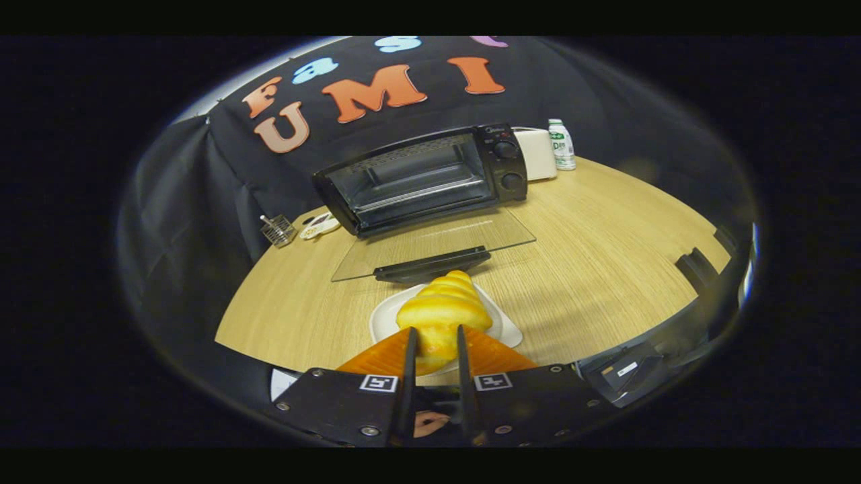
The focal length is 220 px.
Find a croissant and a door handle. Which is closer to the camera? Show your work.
Croissant: at (444, 310), depth ≈ 15.0 cm
Door handle: at (430, 264), depth ≈ 26.1 cm
Compare the depths: 15.0 < 26.1
Closer to the camera: croissant
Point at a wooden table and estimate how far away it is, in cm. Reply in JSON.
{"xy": [605, 228], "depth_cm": 26.7}
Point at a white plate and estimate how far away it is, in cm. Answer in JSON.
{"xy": [508, 329], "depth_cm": 19.7}
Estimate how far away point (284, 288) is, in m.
0.39
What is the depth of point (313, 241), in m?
0.54
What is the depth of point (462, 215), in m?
0.41
